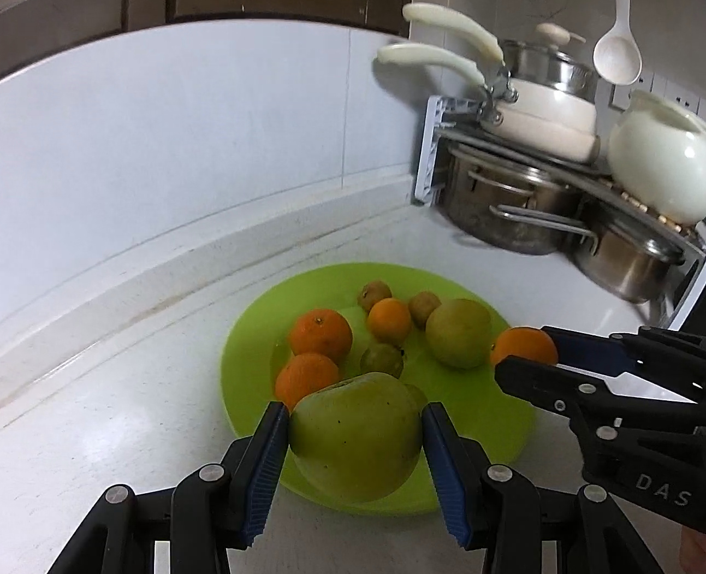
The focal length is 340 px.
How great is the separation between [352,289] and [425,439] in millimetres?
192

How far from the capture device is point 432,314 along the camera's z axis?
22.5 centimetres

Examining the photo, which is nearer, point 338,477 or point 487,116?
point 338,477

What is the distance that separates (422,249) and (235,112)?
0.248 meters

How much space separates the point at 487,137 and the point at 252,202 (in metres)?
0.286

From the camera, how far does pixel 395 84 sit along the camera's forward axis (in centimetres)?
36.6

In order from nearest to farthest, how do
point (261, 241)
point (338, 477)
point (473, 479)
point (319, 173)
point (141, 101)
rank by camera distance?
1. point (473, 479)
2. point (338, 477)
3. point (141, 101)
4. point (261, 241)
5. point (319, 173)

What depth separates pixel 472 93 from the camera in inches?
18.75

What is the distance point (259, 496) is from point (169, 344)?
213 millimetres

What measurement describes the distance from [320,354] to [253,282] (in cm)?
14.9

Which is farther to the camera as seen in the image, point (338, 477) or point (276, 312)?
point (276, 312)

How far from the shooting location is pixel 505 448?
6.46 inches

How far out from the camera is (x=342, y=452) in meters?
0.091

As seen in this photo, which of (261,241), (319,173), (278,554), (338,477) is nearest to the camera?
(338,477)

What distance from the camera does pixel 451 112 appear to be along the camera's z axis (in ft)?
1.318

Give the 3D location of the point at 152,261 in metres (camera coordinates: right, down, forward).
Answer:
(-0.176, -0.026, 0.256)

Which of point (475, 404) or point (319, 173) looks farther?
point (319, 173)

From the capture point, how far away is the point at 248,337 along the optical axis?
22.7 centimetres

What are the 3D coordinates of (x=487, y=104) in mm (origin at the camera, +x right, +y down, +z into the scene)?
(169, -239, 359)

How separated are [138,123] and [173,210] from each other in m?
0.087

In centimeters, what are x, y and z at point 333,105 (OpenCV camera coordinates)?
(-2.1, -19.8, 32.6)

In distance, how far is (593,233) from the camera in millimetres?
333

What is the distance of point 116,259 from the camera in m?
0.234
